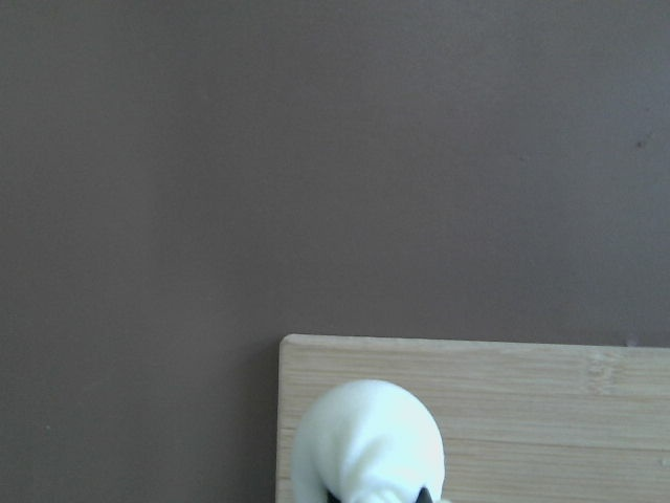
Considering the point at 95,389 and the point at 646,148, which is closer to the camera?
the point at 646,148

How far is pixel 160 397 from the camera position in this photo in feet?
0.819

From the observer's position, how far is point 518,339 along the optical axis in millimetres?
234

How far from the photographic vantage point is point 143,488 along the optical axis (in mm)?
249

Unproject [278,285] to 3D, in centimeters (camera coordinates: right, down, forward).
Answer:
(-2.9, 1.8, 24.5)

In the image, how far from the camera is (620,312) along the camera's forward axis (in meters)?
0.230

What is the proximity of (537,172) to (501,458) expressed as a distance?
0.440 feet

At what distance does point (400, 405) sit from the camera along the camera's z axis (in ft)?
0.532

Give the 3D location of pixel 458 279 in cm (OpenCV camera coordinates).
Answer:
(6.0, 1.4, 23.7)

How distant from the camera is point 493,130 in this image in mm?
238

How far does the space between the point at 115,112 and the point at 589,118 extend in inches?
9.46

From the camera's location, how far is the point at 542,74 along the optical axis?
236mm

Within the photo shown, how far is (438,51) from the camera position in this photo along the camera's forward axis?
9.49 inches

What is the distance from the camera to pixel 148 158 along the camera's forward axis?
0.254 m

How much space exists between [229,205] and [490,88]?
143mm

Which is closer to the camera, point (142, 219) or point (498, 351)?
point (498, 351)

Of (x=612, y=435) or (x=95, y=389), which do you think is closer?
(x=612, y=435)

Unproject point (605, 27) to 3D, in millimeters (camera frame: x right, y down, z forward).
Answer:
(131, -108, 234)

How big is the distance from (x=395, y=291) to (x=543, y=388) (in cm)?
7.9

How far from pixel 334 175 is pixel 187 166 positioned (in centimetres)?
7.7

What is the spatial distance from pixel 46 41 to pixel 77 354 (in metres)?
0.169
